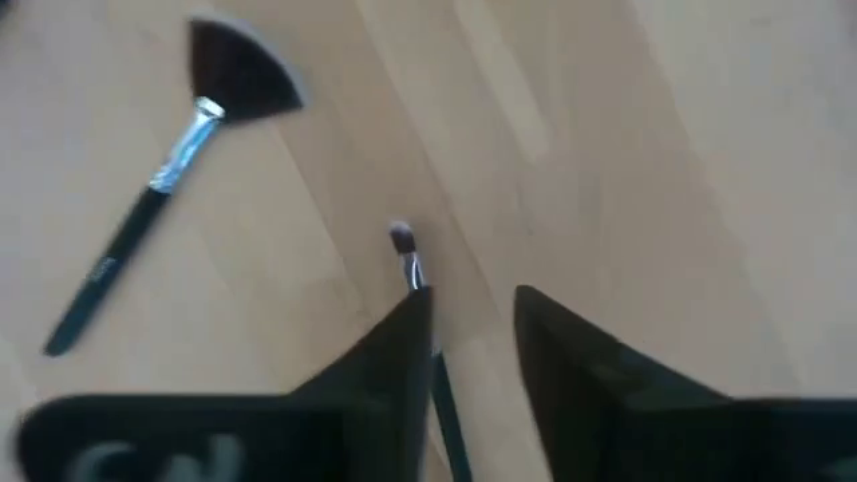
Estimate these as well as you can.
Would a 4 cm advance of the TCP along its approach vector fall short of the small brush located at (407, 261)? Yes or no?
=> Yes.
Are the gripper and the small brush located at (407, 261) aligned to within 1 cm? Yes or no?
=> No.
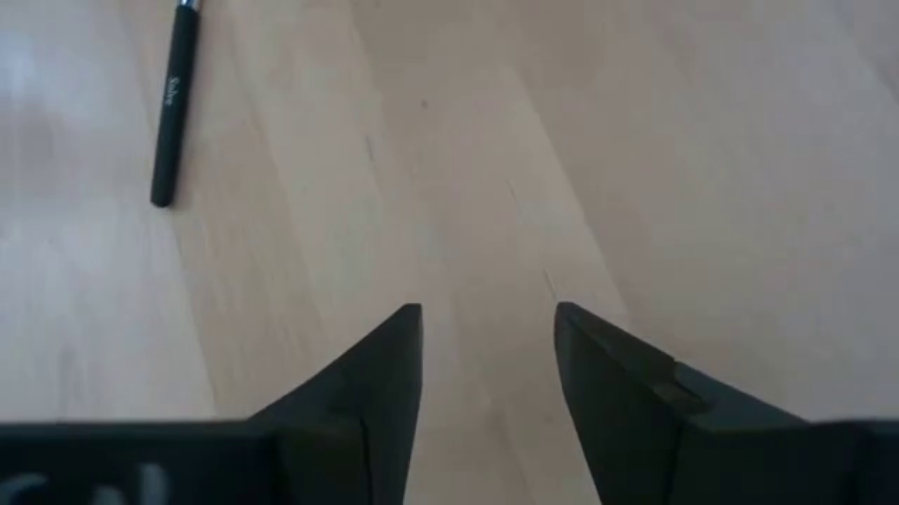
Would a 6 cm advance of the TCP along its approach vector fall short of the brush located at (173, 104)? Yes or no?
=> Yes.
